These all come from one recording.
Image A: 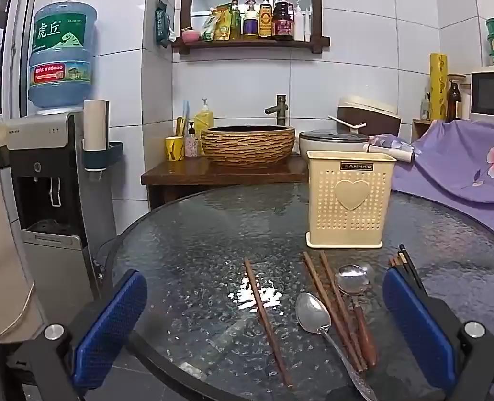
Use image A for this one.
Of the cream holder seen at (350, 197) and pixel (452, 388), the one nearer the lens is pixel (452, 388).
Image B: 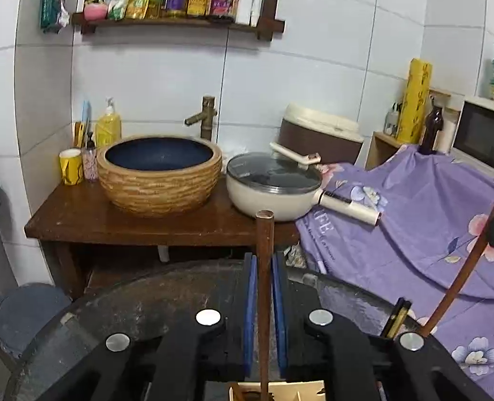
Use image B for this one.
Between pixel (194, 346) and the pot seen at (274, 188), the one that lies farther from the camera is the pot seen at (274, 188).
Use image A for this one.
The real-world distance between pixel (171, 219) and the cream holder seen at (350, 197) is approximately 38.3 centimetres.
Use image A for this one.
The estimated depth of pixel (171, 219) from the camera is 63.6 centimetres.
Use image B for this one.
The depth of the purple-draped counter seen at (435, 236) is 76.1 centimetres.
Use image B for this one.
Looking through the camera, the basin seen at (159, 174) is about 71.7 centimetres away.
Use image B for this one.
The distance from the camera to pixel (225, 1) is 79.7 centimetres.
